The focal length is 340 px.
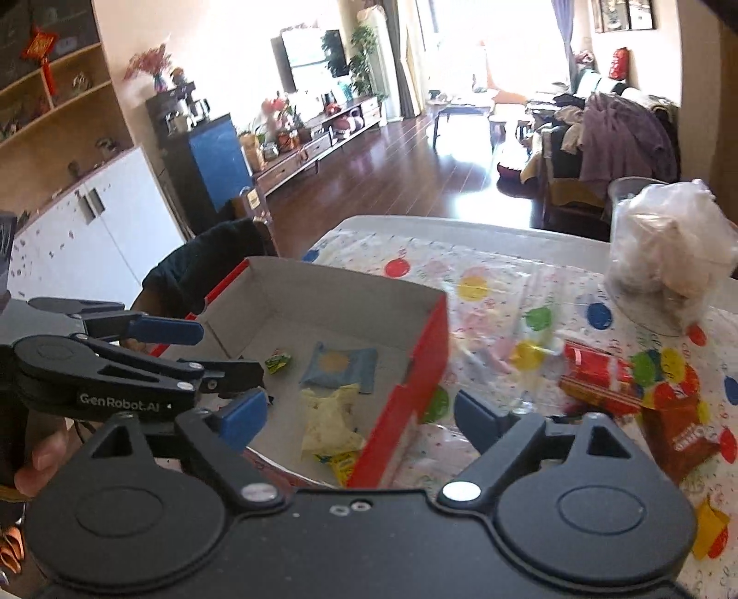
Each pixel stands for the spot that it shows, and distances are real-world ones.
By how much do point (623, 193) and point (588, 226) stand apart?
62.97 inches

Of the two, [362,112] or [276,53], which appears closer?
[276,53]

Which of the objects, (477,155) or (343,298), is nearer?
(343,298)

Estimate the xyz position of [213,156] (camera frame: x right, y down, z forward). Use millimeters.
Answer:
(-976, -1030, 1933)

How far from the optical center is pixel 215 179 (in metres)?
2.006

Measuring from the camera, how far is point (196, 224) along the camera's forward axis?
2.230m

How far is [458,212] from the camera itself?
2159mm

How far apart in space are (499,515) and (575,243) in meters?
0.601

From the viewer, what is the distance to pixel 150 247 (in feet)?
5.551

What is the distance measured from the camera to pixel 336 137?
10.741ft

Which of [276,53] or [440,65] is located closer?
[276,53]

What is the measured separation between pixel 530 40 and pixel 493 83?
830 millimetres

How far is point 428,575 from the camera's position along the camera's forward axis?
3.8 cm

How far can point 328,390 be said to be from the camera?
39.3cm

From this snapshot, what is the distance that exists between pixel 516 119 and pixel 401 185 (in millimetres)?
1877

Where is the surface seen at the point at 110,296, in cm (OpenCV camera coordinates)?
(-137.1, -9.5, 150.0)

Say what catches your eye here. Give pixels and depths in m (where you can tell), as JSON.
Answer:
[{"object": "blue cabinet", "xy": [216, 156], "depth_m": 1.956}, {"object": "television", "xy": [304, 57], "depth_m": 2.816}, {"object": "red snack pack", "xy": [597, 373], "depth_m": 0.285}, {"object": "green candy wrapper", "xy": [277, 361], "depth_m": 0.420}, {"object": "brown-red chocolate pouch", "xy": [682, 437]}]

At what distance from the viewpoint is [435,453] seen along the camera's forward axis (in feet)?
1.028
